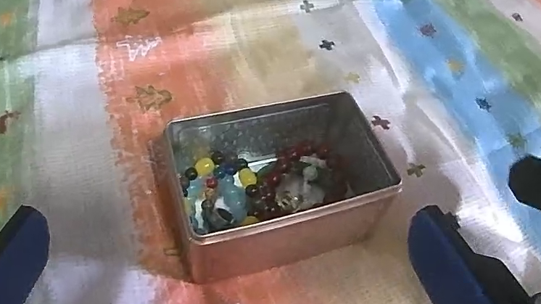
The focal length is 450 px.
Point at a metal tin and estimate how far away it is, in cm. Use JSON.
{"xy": [330, 118], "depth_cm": 33.4}
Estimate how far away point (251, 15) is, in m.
0.47
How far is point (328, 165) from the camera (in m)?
0.34
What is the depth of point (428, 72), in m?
0.44
